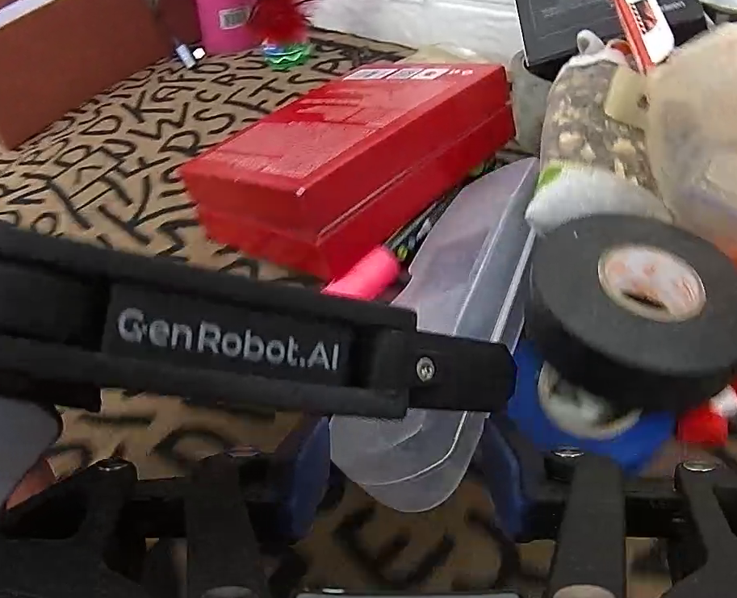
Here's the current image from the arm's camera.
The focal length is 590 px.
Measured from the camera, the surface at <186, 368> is 81 mm away.
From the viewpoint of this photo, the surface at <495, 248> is 200 mm away.
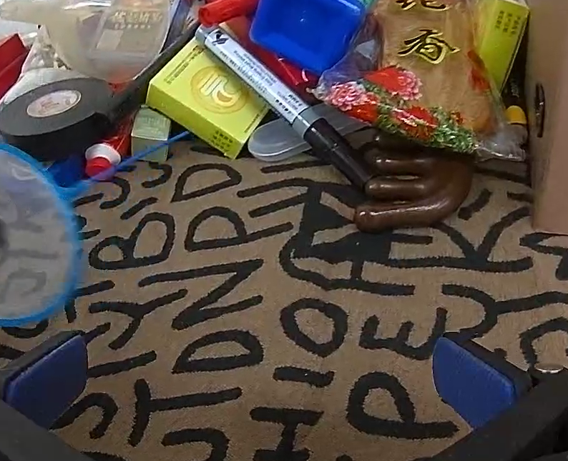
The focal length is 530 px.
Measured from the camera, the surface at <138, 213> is 291 mm away.
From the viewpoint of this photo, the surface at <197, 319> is 229 mm away.
